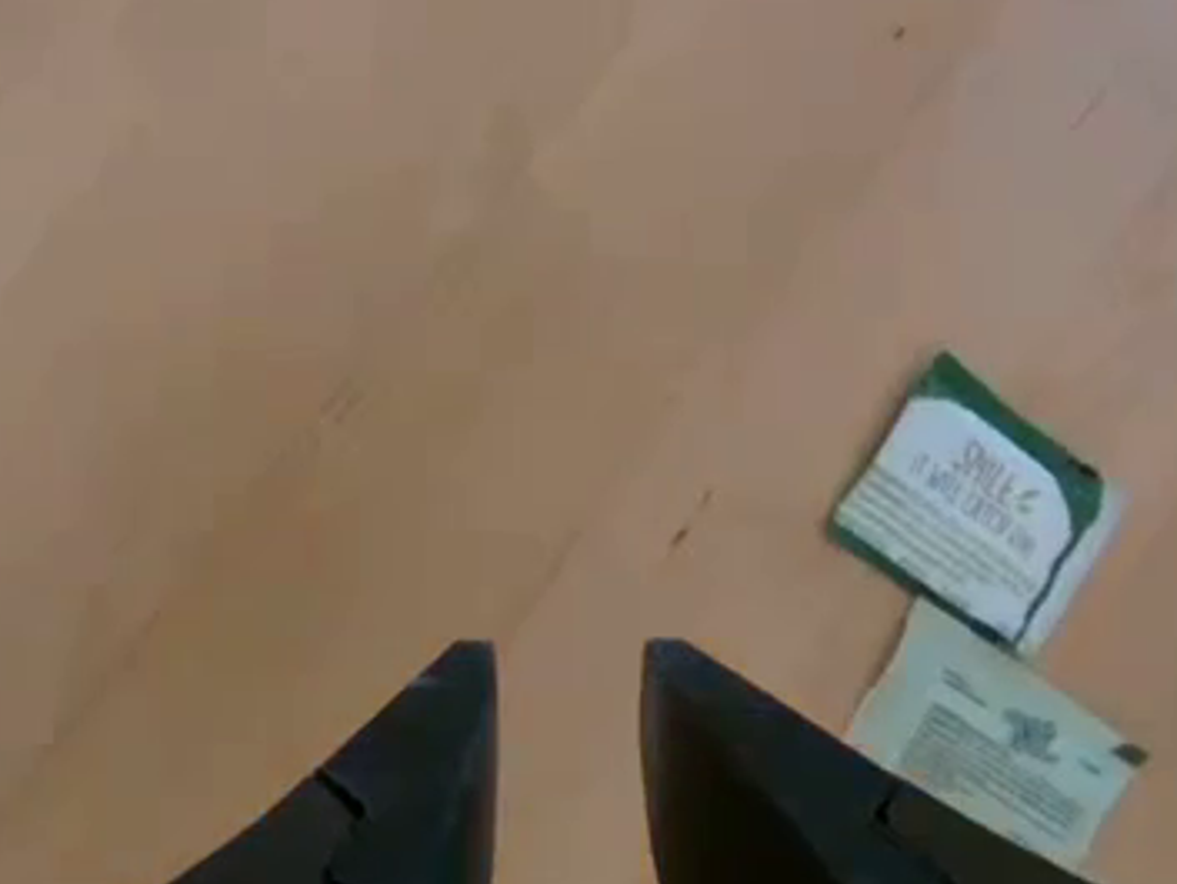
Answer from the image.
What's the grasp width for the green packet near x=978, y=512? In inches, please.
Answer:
Approximately 1.4 inches.
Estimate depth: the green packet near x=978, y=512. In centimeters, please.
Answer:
Roughly 19.7 centimeters from the viewpoint.
